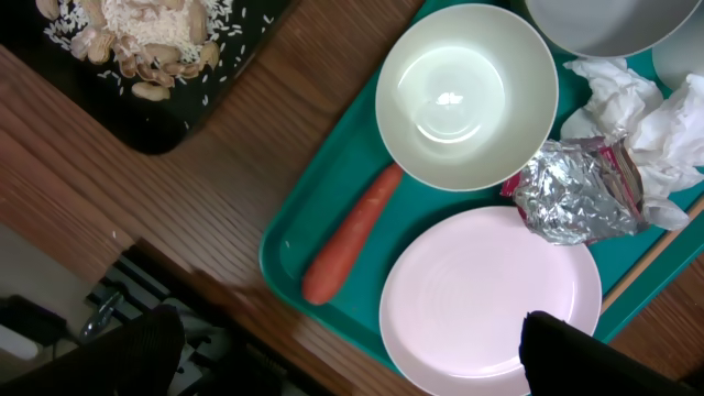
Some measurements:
What's the lateral misalignment of the bowl at (468, 86) relative to the jaws? [centimetres] Answer in JSON. Positive means right.
=> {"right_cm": 8.8}
How far does the hand have to reach forward to get level with the bowl at (468, 86)? [centimetres] Answer in JSON.
=> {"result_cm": 21.1}
How far is the creased silver foil wrapper at (575, 191) beyond where the jaws currently end, along the gripper axis? [centimetres] Answer in JSON.
=> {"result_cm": 15.6}
